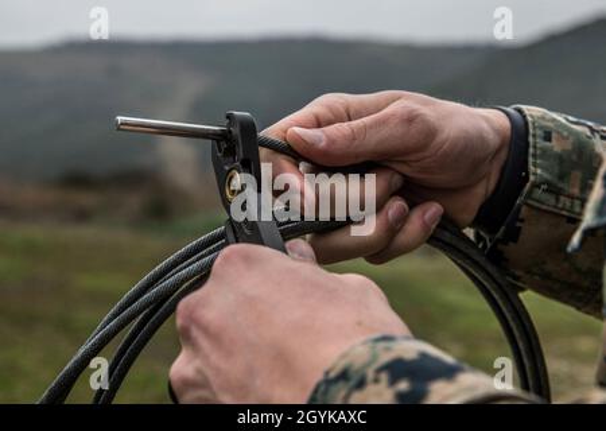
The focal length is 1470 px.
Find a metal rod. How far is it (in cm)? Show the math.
Position in the image: (171, 128)
Edge pixels: (116, 123), (228, 134)
Size in pixels = sqrt((228 - 116)^2 + (134 - 123)^2) = 113 px
Physical size: about 5.1 cm
Distance = focal length * physical size / size in pixels = 1470 * 5.1 / 113 = 66.3 cm
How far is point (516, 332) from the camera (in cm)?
76.7
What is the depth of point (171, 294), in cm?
70.2
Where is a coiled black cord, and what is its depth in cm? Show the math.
Position in the image: (201, 261)
Edge pixels: (104, 318), (516, 294)
Size in pixels = sqrt((516 - 104)^2 + (318 - 294)^2) = 413 px
Physical size: about 19.9 cm
Distance = focal length * physical size / size in pixels = 1470 * 19.9 / 413 = 70.8 cm
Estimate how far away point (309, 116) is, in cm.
77.2
